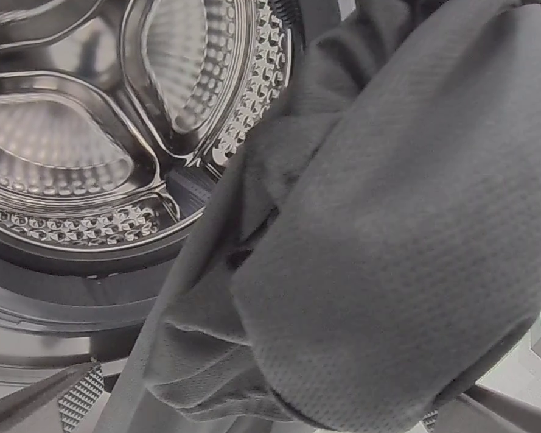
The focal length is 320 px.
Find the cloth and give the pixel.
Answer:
(391, 226)

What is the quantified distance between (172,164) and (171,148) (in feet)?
0.102

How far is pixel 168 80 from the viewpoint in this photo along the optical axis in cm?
43.6

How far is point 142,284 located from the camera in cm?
25.7

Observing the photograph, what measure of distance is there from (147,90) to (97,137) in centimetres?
10.2

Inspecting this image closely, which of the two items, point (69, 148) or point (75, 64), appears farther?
point (69, 148)

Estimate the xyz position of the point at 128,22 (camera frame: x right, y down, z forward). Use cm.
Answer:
(-17.8, -25.0, 33.8)

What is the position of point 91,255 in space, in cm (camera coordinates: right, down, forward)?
(-16.2, 3.7, 25.9)

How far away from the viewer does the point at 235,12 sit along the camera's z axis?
1.414ft

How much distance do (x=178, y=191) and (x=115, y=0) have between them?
28.5 cm

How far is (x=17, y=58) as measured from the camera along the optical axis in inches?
11.03

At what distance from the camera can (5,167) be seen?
33.6 cm

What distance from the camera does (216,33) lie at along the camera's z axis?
44.8 centimetres

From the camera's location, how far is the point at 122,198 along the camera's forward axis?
484 mm

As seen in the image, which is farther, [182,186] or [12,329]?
[182,186]

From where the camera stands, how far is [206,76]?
0.485 m

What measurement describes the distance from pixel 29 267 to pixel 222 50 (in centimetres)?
42.2

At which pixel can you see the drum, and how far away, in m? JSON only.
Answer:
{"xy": [63, 94], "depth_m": 0.344}
